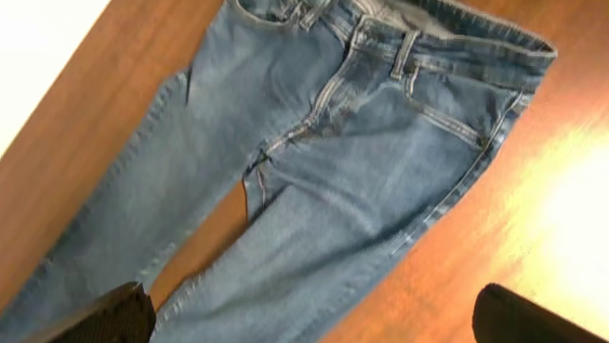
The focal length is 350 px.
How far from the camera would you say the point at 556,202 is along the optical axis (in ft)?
1.245

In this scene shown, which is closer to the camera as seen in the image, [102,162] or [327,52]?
[327,52]

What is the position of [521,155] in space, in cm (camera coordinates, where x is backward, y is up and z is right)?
(-39.0, 1.8, 24.7)

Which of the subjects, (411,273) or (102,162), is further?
(102,162)

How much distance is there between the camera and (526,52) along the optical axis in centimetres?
33.2

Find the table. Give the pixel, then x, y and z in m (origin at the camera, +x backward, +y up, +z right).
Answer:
(601, 208), at (-0.368, -0.040, 0.321)

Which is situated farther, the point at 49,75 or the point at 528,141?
the point at 49,75

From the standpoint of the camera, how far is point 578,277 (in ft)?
1.218

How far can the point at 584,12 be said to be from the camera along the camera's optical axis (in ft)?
1.239

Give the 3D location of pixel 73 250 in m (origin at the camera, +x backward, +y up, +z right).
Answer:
(-0.536, -0.120, -0.351)

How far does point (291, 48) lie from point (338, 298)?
315 mm

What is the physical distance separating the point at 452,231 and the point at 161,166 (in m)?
0.395

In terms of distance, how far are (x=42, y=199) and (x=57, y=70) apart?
204 mm

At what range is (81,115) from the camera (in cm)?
54.2

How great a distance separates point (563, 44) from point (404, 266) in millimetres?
308

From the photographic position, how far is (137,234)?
504mm

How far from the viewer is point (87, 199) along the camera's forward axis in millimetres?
531

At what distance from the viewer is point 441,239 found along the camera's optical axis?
0.408 meters
